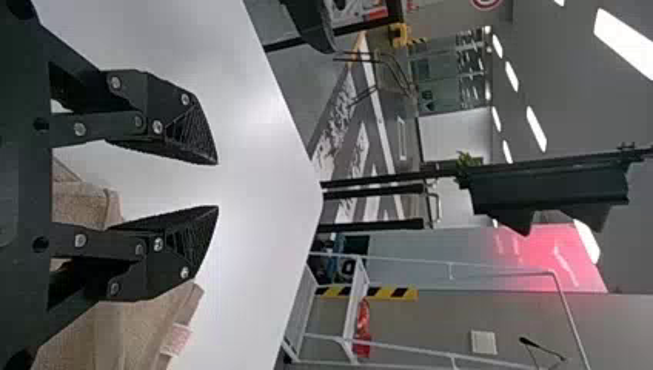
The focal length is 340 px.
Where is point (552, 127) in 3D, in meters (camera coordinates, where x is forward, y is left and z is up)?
(4.420, -2.940, 0.751)

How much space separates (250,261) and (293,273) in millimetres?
121

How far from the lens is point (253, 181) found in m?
0.47

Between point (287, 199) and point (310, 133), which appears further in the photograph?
point (310, 133)

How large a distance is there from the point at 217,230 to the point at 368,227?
5.932ft

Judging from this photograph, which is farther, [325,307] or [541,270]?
[325,307]

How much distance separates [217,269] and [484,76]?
258.78 inches

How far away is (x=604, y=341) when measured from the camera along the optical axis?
1707 millimetres

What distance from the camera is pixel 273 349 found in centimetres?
47.2

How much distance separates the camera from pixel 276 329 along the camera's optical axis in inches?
19.12

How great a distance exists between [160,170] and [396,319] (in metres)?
2.08

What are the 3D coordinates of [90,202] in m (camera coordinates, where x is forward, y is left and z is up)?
(0.248, 0.181, -0.014)

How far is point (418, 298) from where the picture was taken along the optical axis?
2.20 metres

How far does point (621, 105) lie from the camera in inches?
123.08

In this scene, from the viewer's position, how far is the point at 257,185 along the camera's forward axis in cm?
48.4

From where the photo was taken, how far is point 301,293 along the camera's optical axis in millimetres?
2211

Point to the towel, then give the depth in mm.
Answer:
[116,330], 236 mm

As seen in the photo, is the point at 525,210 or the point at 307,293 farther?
the point at 307,293
